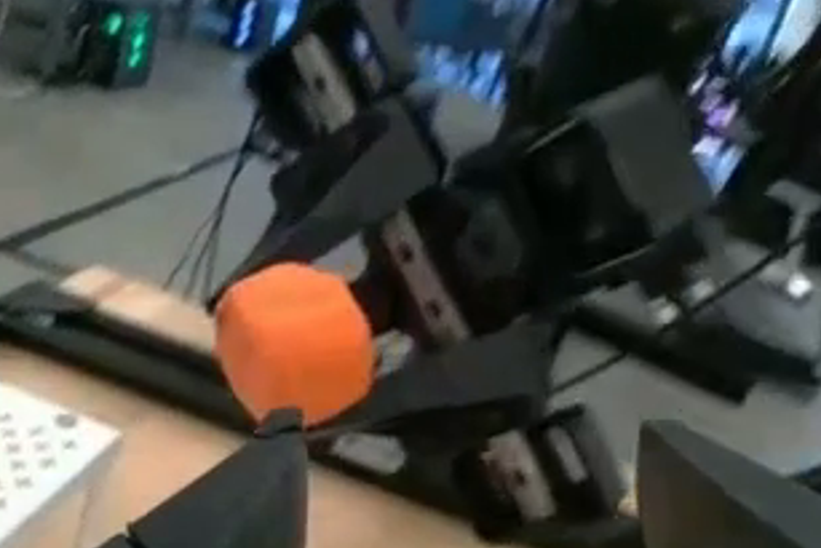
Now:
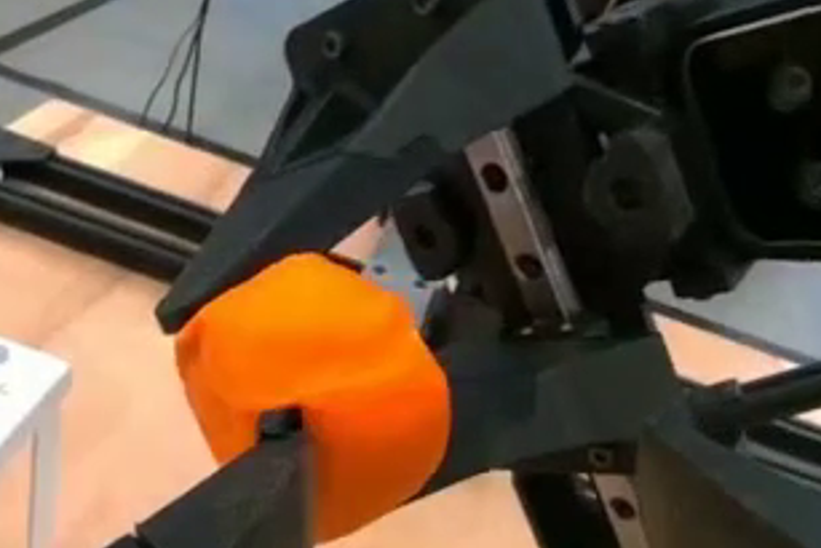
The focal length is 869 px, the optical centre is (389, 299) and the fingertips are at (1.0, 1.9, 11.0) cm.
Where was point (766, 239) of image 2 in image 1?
[576, 272]
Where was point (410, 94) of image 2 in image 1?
[343, 188]
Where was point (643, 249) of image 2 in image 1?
[498, 282]
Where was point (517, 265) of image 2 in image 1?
[425, 310]
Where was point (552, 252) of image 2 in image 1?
[445, 297]
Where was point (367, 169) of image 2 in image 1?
[318, 225]
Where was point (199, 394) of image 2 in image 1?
[231, 342]
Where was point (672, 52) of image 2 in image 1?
[507, 165]
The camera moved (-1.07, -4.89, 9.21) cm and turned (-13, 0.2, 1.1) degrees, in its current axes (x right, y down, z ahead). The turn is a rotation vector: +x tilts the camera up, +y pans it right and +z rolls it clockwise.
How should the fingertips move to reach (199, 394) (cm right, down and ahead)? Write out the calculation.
Match in image 1: (231, 342)
Lens distortion: small
Without the rotation = (231, 342) rotated by (13, -0.2, -1.1) degrees = (225, 146)
Shift in y = 146 - 394 = -248 px
Pixels from centre = 146 - 299 = -153 px
Depth = (focal length * move down - pixels from centre * move ahead) / shift = (869 * (-4.89) - (-153) * 9.21) / (-248) = (-4249.41 - (-1409.13)) / (-248) = -2840.28 / (-248) = 11.5 cm
Right of the camera = (x - centre x) * depth / focal length = (199 - 389) * 11.5 / 869 = -2.5 cm
Down from the camera = (y - centre y) * depth / focal length = (394 - 299) * 11.5 / 869 = 1.3 cm
From the fingertips = (right, down, depth) - fingertips = (-2.5, 1.3, 11.5) - (1.0, 1.9, 11.0) = (-3.5, -0.6, 0.5) cm
Would the fingertips close on that exact spot? maybe
